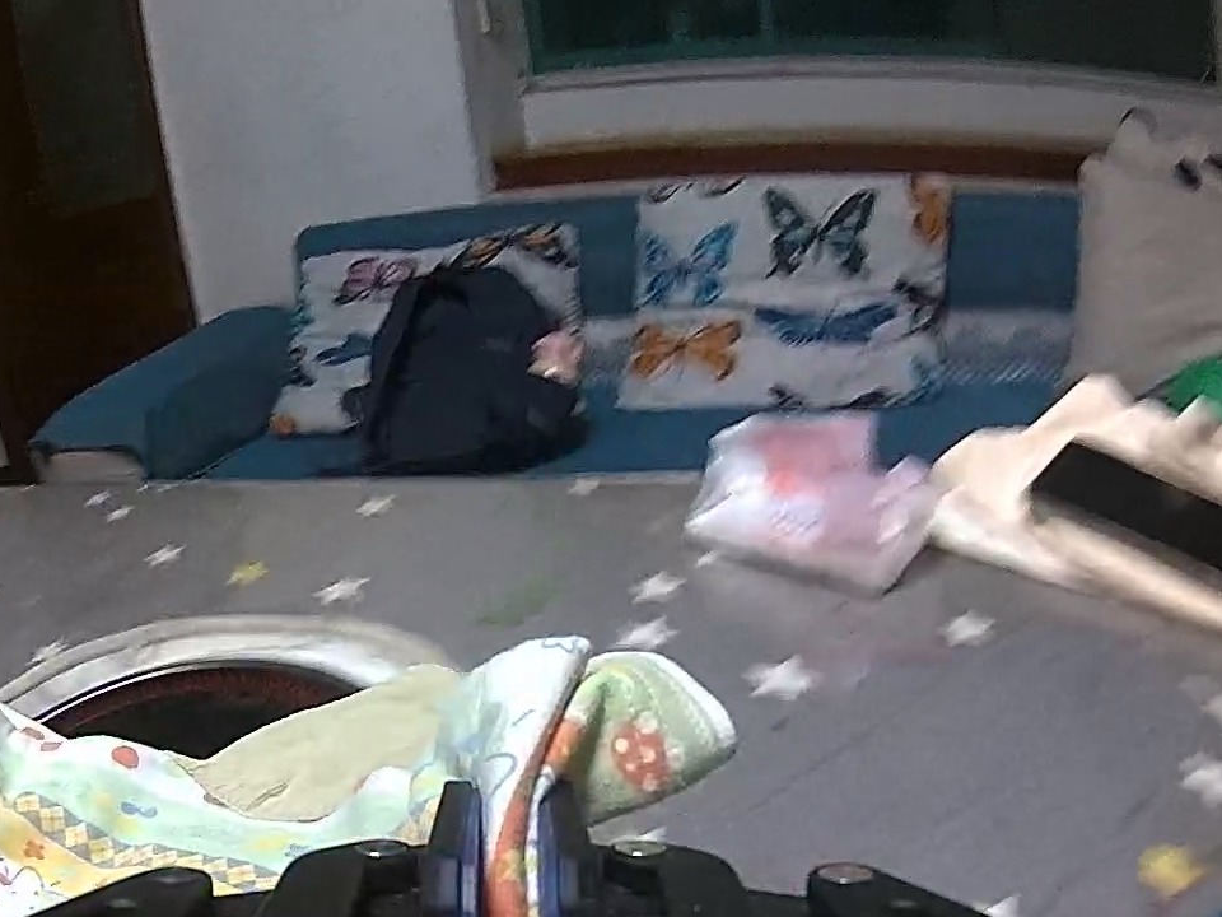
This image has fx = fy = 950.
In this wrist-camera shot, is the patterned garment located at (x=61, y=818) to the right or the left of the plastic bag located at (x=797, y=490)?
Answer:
left
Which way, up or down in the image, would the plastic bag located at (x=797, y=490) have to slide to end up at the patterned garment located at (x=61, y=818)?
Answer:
down
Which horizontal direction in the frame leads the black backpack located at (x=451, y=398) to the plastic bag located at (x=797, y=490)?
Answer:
right
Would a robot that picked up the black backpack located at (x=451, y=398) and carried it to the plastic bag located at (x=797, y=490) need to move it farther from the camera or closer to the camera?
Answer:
closer
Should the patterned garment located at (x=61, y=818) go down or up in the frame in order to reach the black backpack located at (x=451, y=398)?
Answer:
up
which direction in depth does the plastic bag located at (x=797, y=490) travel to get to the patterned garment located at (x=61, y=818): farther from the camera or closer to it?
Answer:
closer
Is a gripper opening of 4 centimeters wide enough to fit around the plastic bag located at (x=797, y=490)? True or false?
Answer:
false
